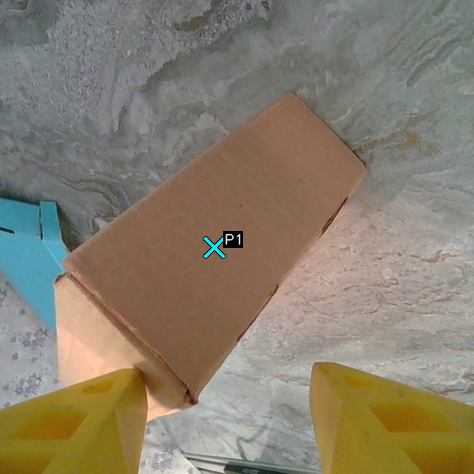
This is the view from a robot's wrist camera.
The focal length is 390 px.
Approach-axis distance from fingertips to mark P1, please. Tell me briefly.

Still 0.7 inches.

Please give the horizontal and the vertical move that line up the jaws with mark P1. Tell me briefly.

0.1 inches left and 1.1 inches up, roughly.

